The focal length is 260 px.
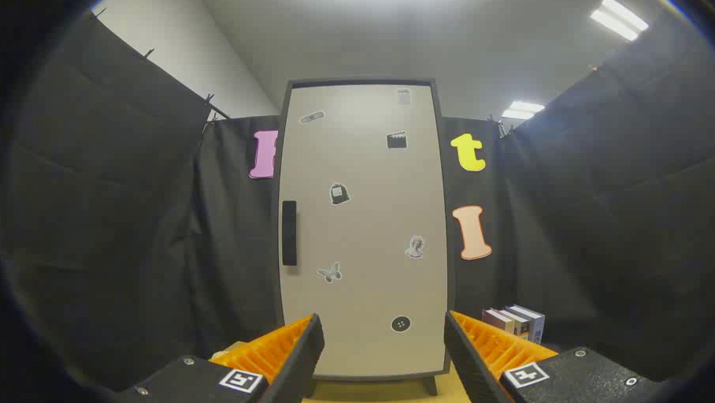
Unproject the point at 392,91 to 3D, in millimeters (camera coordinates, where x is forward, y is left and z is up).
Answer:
(553, -76, 298)

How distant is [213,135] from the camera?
3.891 feet

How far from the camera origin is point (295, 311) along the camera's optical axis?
0.47 meters

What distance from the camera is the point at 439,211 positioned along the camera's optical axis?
0.49 m

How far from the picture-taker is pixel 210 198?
1.13 meters

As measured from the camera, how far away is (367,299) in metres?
0.47

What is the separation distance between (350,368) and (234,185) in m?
1.02

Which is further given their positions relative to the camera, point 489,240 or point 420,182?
point 489,240

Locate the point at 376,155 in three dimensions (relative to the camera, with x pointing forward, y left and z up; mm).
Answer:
(522, -38, 108)

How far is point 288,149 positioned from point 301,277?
1.001ft

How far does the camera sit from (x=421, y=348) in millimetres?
435

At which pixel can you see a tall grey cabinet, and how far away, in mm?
[363, 229], 494 mm

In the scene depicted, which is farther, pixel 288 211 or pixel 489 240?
pixel 489 240

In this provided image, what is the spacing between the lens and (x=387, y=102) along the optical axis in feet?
1.79

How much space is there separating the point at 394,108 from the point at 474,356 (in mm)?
556

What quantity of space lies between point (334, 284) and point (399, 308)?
0.455 ft

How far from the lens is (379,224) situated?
49.4cm
